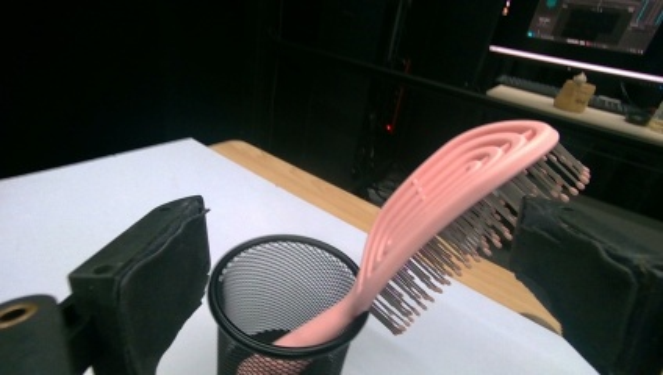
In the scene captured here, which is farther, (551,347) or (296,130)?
(296,130)

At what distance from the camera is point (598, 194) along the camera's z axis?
4.592 ft

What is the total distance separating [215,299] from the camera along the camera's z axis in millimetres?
170

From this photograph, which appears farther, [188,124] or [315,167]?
[315,167]

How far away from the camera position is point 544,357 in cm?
29.3

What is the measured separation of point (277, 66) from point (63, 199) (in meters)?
1.105

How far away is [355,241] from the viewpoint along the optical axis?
39.7cm

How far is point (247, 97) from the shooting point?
135.4cm

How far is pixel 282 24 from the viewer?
1.281 m

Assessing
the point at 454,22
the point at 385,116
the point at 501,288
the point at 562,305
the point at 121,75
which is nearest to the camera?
the point at 562,305

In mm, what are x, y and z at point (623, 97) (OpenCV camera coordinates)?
(1034, -321, 1187)

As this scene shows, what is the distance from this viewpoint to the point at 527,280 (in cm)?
8.5

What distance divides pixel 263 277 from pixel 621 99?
1.496 m

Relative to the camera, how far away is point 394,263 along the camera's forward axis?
151 mm

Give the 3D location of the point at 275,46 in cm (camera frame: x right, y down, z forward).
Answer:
(-20.3, -53.8, 127.6)

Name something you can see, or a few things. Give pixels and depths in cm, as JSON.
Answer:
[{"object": "cup", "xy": [285, 313], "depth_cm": 23.9}]

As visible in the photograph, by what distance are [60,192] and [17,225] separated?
6.3 cm

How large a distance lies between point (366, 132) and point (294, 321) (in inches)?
58.51
